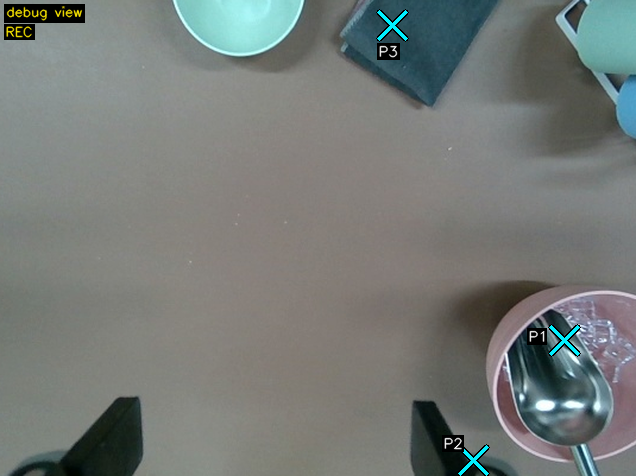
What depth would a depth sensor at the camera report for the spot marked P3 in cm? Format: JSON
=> {"result_cm": 45.3}
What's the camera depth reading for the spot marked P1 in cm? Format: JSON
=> {"result_cm": 49.1}
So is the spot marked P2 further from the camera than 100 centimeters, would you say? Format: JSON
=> {"result": false}
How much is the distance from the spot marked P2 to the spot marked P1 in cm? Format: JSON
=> {"result_cm": 22.4}
